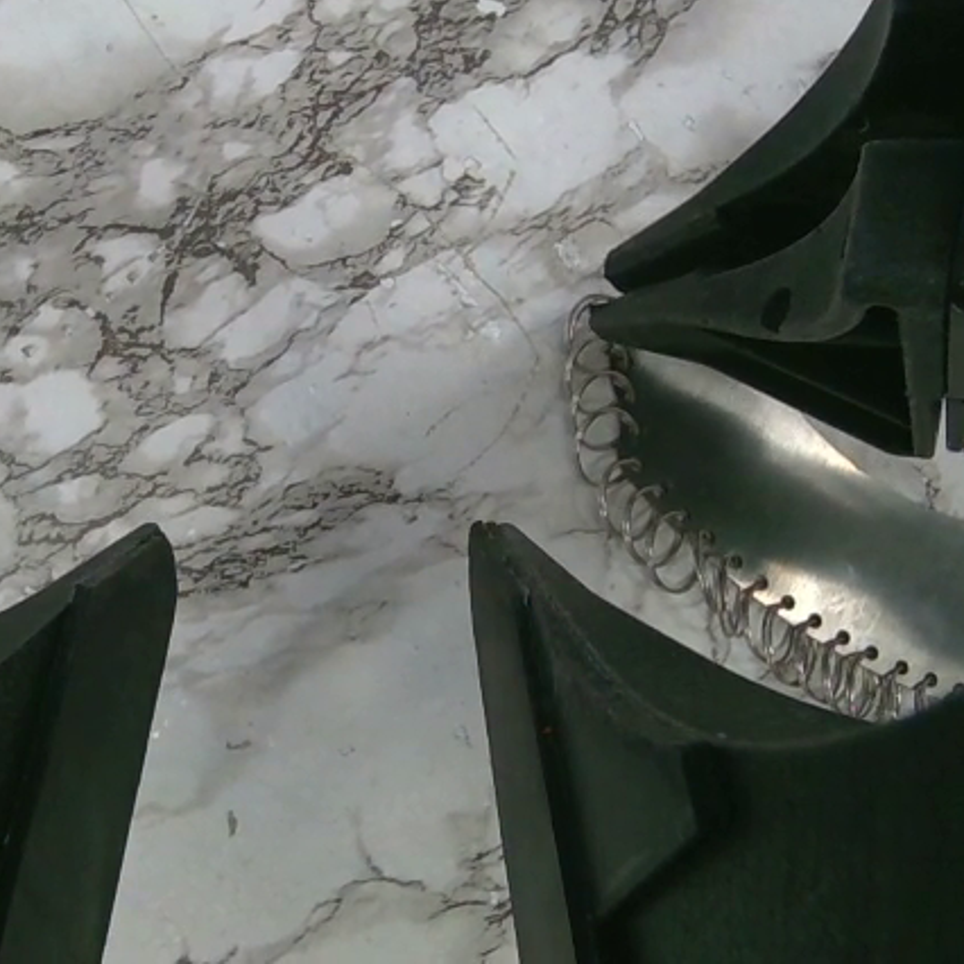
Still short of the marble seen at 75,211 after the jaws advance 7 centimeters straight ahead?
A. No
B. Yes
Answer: B
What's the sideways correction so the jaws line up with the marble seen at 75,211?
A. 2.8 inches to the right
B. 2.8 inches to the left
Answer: B
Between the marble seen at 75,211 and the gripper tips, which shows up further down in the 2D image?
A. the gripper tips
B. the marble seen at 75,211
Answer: A
